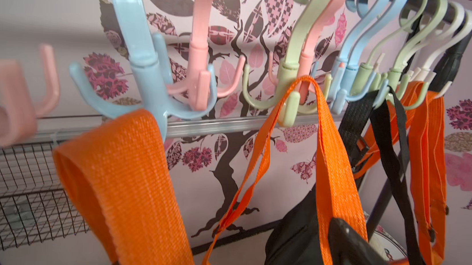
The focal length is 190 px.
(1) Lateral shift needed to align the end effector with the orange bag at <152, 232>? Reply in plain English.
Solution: Measured left/right from the fingertips, the orange bag at <152, 232> sits 35 mm to the left.
